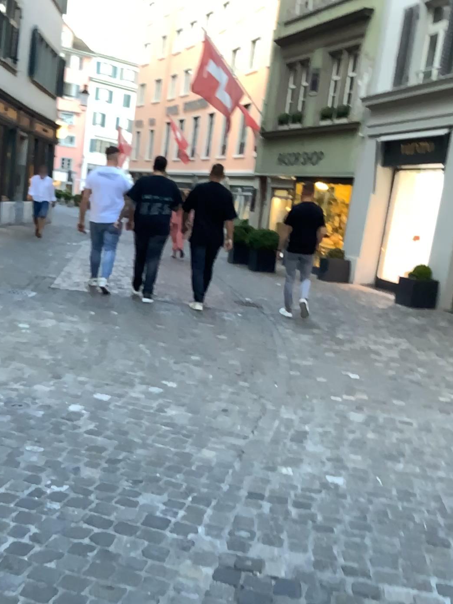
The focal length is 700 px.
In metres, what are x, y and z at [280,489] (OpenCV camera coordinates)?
(0.25, 0.88, 3.28)

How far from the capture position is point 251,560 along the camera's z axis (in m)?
2.56

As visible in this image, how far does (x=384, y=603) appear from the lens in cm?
238

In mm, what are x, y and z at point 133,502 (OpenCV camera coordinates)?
(-389, 841, 2904)

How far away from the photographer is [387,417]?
474 cm

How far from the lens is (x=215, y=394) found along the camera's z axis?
478 centimetres

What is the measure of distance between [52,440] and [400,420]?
94.6 inches

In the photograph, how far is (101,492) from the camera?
2.94 meters

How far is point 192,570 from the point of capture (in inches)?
95.8

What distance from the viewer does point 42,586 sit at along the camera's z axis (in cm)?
218

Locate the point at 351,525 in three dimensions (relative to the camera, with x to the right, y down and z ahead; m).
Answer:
(0.54, 0.95, 2.97)

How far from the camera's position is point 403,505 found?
3.26 m

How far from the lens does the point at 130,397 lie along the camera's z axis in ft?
14.3
